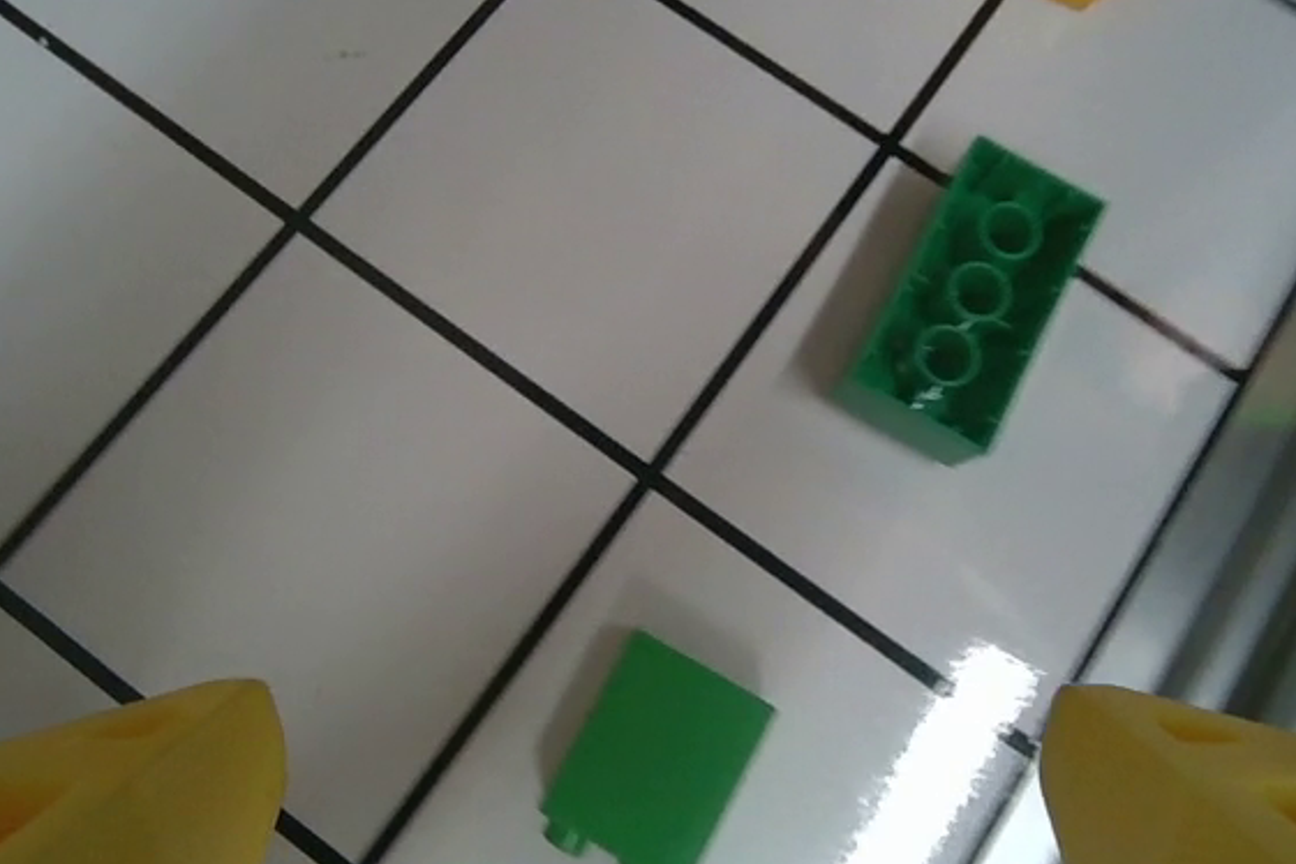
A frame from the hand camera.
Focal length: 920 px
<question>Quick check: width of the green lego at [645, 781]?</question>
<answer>Around 30 mm, I'd say.</answer>
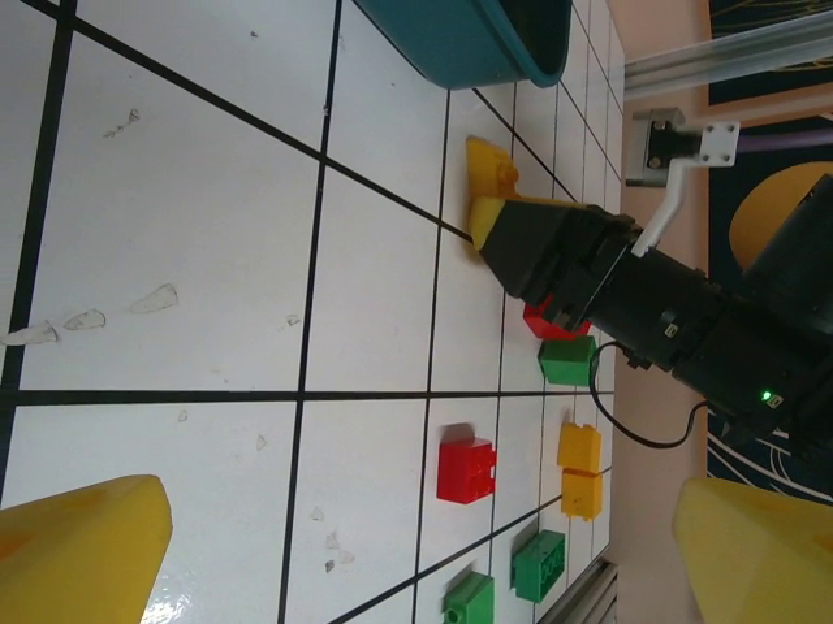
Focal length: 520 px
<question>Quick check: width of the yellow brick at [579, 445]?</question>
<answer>Around 36 mm, I'd say.</answer>
